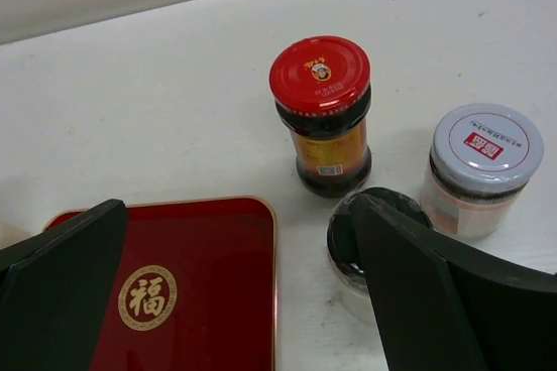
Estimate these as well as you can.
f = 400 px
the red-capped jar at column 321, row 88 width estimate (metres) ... 0.06
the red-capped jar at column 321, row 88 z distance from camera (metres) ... 0.25
